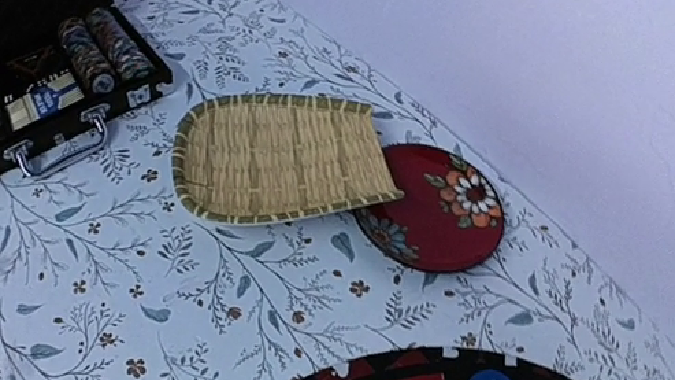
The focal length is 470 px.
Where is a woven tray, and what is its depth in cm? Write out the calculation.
Location: (267, 158)
Edge pixels: (173, 159), (384, 159)
Apparent size = 384 - 173 = 211 px
True size ≈ 20.5 cm
Distance = focal length × true size / apparent size = 470 × 20.5 / 211 = 45.7 cm
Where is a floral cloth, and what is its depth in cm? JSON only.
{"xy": [73, 309], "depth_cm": 34.6}
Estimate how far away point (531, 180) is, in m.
0.49
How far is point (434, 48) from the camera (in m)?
0.51
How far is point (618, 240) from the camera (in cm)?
42.6
